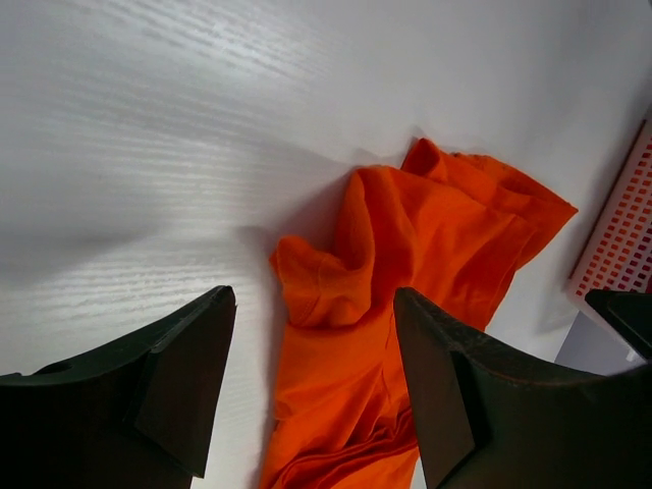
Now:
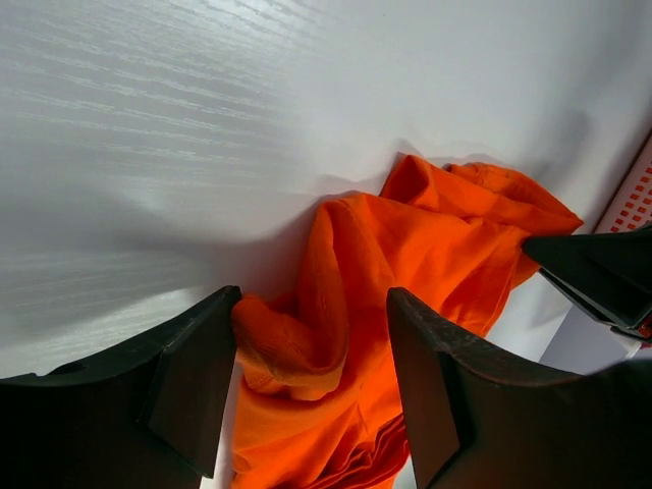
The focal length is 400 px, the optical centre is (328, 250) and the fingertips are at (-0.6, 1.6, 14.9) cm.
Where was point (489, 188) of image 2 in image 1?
[490, 176]
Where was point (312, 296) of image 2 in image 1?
[347, 244]
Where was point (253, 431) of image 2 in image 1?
[296, 369]
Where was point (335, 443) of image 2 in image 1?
[362, 408]
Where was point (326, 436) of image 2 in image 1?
[354, 397]
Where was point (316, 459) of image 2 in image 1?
[345, 423]
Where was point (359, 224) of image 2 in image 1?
[386, 187]
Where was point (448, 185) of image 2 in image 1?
[455, 168]
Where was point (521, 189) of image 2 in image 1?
[517, 183]
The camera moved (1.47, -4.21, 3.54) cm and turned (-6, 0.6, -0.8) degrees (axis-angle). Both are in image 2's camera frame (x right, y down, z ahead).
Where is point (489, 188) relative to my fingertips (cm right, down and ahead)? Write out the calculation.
In image 1: (490, 176)
Lens distortion: small
Without the rotation = (490, 176) rotated by (6, -0.6, 0.8) degrees = (490, 134)
Disparity in y = 134 - 188 = -54 px
Pixels from centre = 134 - 250 = -116 px
Depth = (focal length × move down - pixels from centre × move ahead) / disparity = (400 × (-4.21) - (-116) × 3.54) / (-54) = (-1684 - (-410.64)) / (-54) = -1273.36 / (-54) = 23.6 cm
Right of the camera = (x - centre x) × depth / focal length = (489 - 328) × 23.6 / 400 = 9.5 cm
Down from the camera = (y - centre y) × depth / focal length = (188 - 250) × 23.6 / 400 = -3.7 cm
Offset = (right, down, depth) - fingertips = (9.5, -3.7, 23.6) - (-0.6, 1.6, 14.9) = (10.1, -5.3, 8.7) cm
Between the fingers? no
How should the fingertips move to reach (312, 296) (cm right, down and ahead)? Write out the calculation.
In image 1: (347, 244)
Lens distortion: small
Without the rotation = (347, 244) rotated by (6, -0.6, 0.8) degrees = (343, 202)
Disparity in y = 202 - 296 = -94 px
Pixels from centre = 202 - 250 = -48 px
Depth = (focal length × move down - pixels from centre × move ahead) / disparity = (400 × (-4.21) - (-48) × 3.54) / (-94) = (-1684 - (-169.92)) / (-94) = -1514.08 / (-94) = 16.1 cm
Right of the camera = (x - centre x) × depth / focal length = (312 - 328) × 16.1 / 400 = -0.6 cm
Down from the camera = (y - centre y) × depth / focal length = (296 - 250) × 16.1 / 400 = 1.9 cm
Offset = (right, down, depth) - fingertips = (-0.6, 1.9, 16.1) - (-0.6, 1.6, 14.9) = (0.0, 0.3, 1.2) cm
Between the fingers? maybe
